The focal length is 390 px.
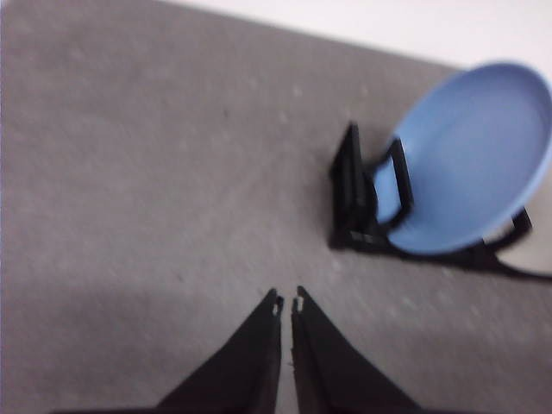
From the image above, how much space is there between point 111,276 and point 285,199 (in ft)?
0.634

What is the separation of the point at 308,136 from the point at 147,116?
202mm

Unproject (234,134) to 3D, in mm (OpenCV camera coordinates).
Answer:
(-67, -90, 491)

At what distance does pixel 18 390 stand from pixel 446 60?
787mm

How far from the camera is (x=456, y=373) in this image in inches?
13.80

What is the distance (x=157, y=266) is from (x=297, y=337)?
28.0 cm

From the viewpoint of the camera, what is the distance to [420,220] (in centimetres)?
40.6

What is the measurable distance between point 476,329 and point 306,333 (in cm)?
35.1

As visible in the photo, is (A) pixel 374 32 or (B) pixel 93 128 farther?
(A) pixel 374 32

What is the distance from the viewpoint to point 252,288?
36.2cm

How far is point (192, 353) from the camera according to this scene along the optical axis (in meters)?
0.315

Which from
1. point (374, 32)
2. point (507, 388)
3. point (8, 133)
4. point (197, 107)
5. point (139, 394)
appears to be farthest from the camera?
point (374, 32)

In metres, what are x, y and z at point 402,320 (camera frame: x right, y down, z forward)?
(0.110, 0.109, 0.375)

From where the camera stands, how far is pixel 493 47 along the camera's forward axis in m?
0.714

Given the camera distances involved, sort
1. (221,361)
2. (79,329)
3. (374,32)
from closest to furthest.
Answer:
1. (221,361)
2. (79,329)
3. (374,32)

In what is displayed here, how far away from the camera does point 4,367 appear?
0.281m

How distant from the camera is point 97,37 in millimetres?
559

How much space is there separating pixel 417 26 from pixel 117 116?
531 millimetres

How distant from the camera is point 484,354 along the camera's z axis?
36.9cm

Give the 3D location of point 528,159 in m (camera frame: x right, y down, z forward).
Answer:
(0.196, -0.038, 0.320)

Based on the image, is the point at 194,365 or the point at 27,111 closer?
the point at 194,365

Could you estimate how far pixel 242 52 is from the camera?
61.8cm

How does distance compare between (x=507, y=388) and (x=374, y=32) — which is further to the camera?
(x=374, y=32)
